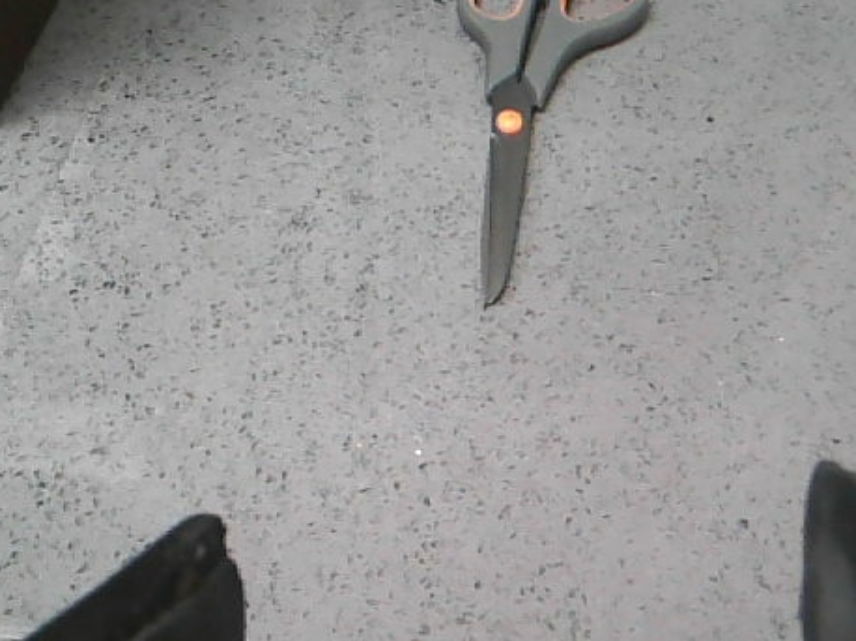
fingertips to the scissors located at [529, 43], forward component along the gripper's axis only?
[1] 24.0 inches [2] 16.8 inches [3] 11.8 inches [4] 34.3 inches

[3]

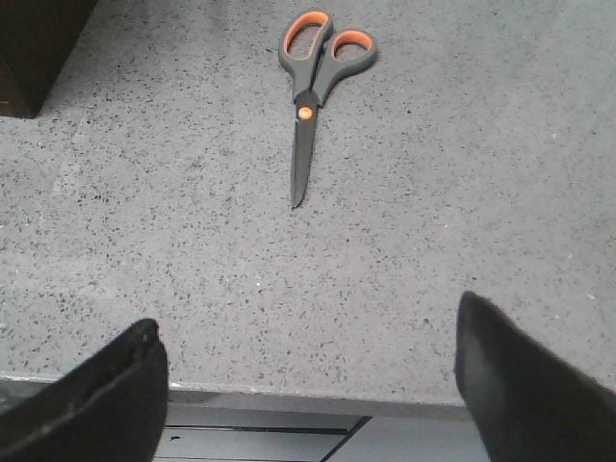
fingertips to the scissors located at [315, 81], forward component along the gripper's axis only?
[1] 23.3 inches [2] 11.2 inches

[2]

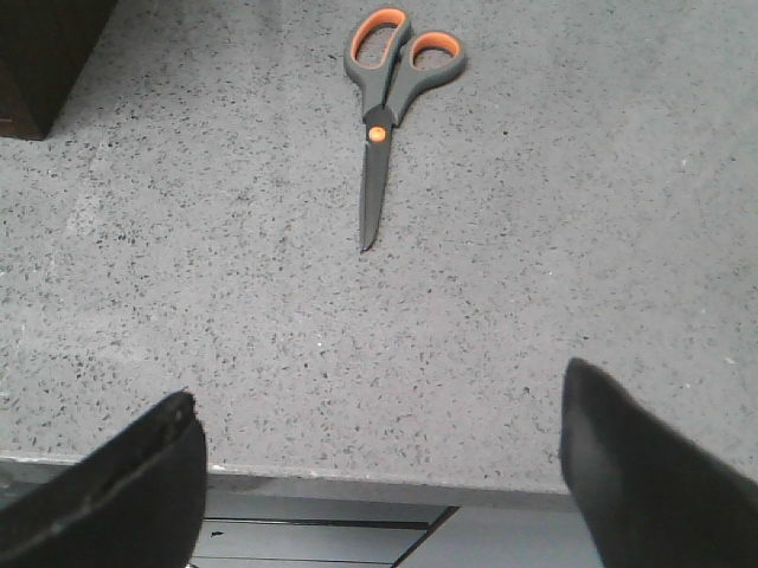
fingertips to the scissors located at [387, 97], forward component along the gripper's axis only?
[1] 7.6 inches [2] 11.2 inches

[2]

